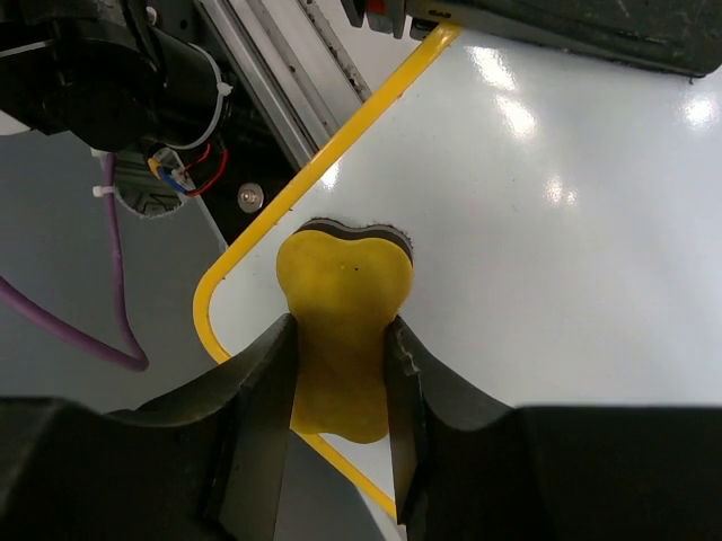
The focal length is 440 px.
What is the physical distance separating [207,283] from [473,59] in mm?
109

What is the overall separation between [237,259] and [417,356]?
0.239 ft

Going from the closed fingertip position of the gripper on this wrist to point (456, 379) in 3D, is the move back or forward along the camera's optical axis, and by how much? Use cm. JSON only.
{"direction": "back", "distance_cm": 5.6}

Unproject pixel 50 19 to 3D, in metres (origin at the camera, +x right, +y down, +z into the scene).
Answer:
(-0.117, -0.097, 0.165)

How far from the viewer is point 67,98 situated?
0.611 feet

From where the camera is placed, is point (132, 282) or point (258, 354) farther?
point (132, 282)

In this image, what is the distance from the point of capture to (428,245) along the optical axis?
140mm

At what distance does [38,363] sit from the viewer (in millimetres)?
390

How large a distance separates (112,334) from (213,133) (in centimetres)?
19.0

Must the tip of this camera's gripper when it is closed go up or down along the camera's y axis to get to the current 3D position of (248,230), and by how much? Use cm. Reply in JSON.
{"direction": "up", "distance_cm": 3.2}

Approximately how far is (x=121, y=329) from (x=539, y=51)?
34.5cm

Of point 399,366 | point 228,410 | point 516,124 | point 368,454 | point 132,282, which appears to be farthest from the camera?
point 132,282

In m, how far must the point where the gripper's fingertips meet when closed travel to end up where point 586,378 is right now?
0.085

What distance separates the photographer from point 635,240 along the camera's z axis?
133 mm

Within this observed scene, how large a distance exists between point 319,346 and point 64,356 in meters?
0.348

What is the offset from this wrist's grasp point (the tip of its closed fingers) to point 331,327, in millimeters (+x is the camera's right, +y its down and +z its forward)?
(-3, -2, -18)

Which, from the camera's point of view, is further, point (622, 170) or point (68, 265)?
point (68, 265)

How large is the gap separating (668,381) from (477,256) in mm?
78

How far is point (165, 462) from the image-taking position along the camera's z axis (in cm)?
5.1

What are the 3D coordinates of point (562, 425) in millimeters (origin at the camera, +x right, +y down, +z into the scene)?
(15, 11, 33)

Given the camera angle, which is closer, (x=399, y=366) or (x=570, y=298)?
(x=399, y=366)

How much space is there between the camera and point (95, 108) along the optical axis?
0.648ft

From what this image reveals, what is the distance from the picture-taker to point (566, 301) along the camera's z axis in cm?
14.2

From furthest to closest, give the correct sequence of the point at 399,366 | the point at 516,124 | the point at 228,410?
the point at 516,124, the point at 399,366, the point at 228,410

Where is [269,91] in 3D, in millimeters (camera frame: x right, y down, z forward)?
(-59, -118, 280)

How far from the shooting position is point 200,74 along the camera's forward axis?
253 millimetres

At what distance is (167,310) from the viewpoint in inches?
13.50
